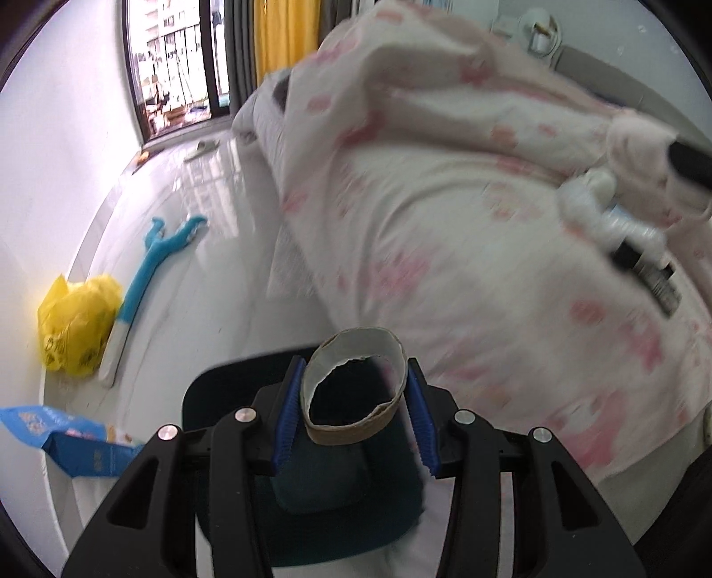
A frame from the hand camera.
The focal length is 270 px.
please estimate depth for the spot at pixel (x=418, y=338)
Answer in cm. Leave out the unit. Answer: 19.1
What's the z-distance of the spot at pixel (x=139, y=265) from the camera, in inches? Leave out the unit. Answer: 26.2
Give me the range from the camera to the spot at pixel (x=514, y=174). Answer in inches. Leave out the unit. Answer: 8.6
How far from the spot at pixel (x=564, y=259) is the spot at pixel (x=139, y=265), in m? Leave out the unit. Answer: 0.972
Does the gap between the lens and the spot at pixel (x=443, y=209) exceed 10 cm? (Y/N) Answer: Y.
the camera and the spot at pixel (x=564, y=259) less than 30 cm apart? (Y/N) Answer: Y.
